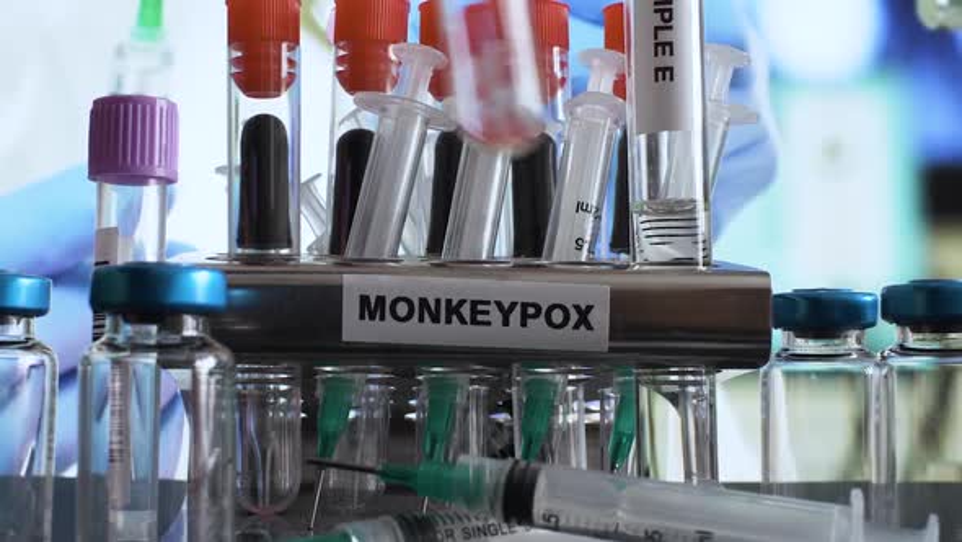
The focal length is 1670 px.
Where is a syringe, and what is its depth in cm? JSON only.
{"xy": [395, 154], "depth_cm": 32.3}
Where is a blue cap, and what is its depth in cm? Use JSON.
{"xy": [157, 289], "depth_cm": 26.7}
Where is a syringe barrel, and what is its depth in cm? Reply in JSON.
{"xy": [582, 178], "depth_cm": 33.1}
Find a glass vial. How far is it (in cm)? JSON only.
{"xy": [131, 178], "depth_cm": 32.7}
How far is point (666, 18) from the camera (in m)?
0.32
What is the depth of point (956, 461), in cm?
35.4
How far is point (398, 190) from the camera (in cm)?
32.3
